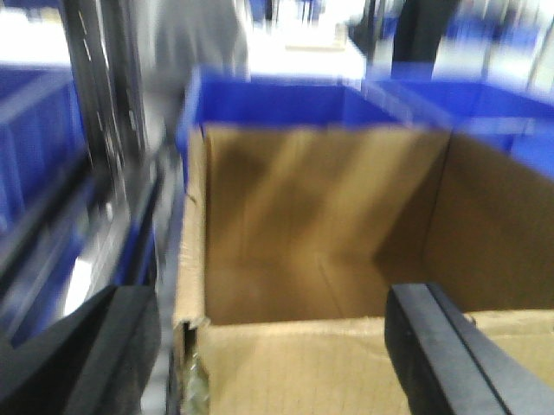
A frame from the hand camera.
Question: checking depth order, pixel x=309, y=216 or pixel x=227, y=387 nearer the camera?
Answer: That would be pixel x=227, y=387.

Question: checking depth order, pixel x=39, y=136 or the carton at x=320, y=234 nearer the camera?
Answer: That would be the carton at x=320, y=234.

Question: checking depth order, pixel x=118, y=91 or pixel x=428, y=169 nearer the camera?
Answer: That would be pixel x=428, y=169.

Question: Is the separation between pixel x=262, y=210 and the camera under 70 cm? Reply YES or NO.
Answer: YES

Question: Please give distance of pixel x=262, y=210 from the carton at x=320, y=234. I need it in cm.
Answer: Somewhere around 8.7 cm.

